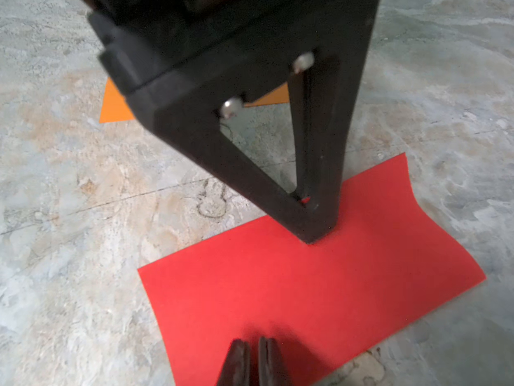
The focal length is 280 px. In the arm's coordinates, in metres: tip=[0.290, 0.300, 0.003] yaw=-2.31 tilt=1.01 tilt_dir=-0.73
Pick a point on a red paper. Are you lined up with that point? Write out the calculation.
Red paper: pixel (295, 297)
Where the gripper would land, going straight down: (250, 361)
Error right in the picture ≈ 0.017 m
Error up in the picture ≈ 0.020 m
Picture right, in the arm's axes = (cos(yaw), sin(yaw)) = (cos(-2.31), sin(-2.31)) = (-0.674, -0.739)
Picture up, in the arm's axes = (-sin(yaw), cos(yaw)) = (0.739, -0.674)
Move = error right × picture right + error up × picture up = 0.017 × (-0.674, -0.739) + 0.020 × (0.739, -0.674) = (0.003, -0.026) m
Target = tip + move = (0.290, 0.300) + (0.003, -0.026) = (0.293, 0.274) m
Length of the move = √(0.003² + (-0.026)²) = 0.026 m
Lined up (within 0.02 m)? 0.026 ≥ 0.02, so no
